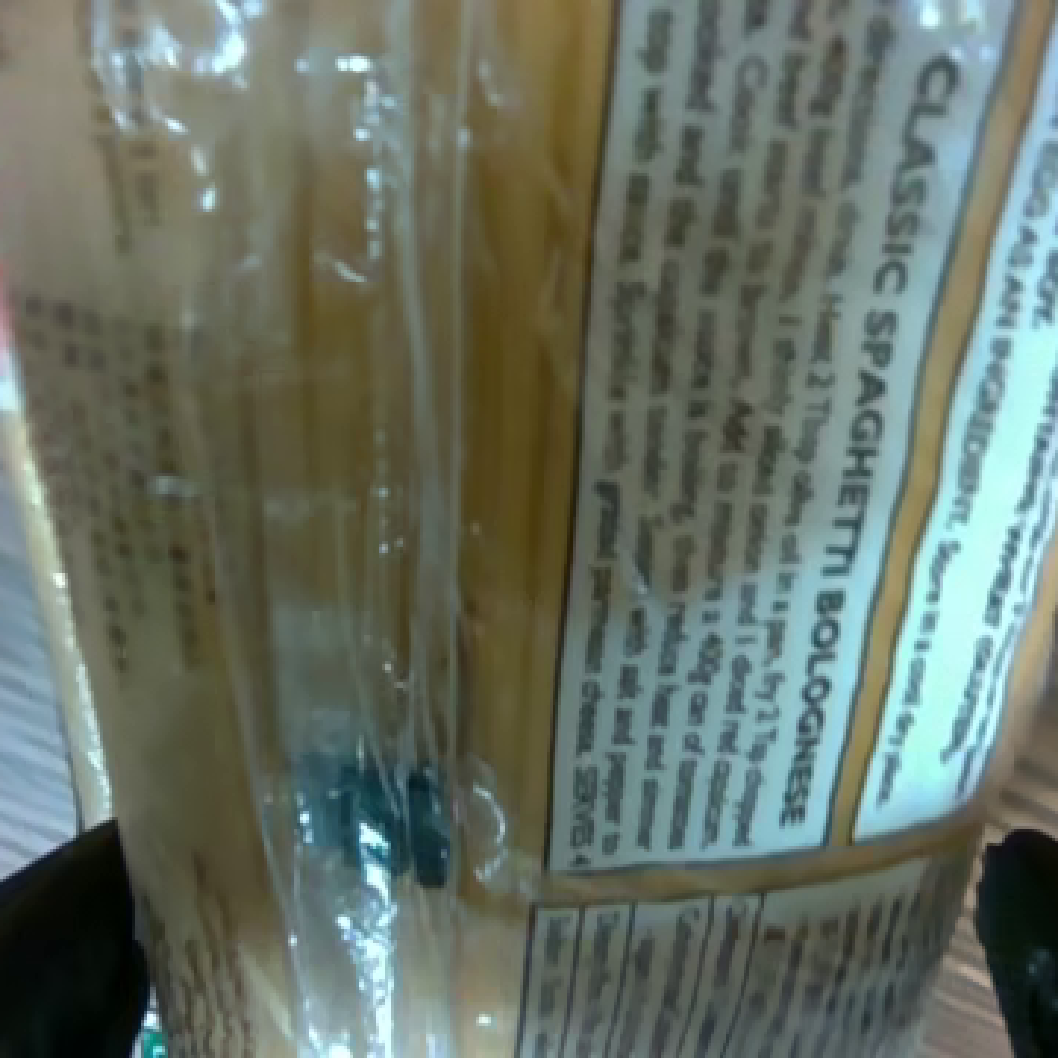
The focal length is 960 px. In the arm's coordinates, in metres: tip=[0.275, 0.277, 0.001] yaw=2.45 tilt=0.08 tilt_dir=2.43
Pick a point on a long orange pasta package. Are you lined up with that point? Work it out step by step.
Long orange pasta package: pixel (553, 324)
Where the gripper would land: (575, 820)
Offset right in the picture ≈ -0.002 m
Offset up in the picture ≈ 0.058 m
Picture right, in the arm's axes = (cos(yaw), sin(yaw)) = (cos(2.45), sin(2.45)) = (-0.770, 0.638)
Picture up, in the arm's axes = (-sin(yaw), cos(yaw)) = (-0.638, -0.770)
Move = offset right × picture right + offset up × picture up = -0.002 × (-0.770, 0.638) + 0.058 × (-0.638, -0.770) = (-0.035, -0.046) m
Target = tip + move = (0.275, 0.277) + (-0.035, -0.046) = (0.240, 0.231) m
Distance to move = √((-0.035)² + (-0.046)²) = 0.058 m
Lined up (within 0.02 m)? 0.058 ≥ 0.02, so no
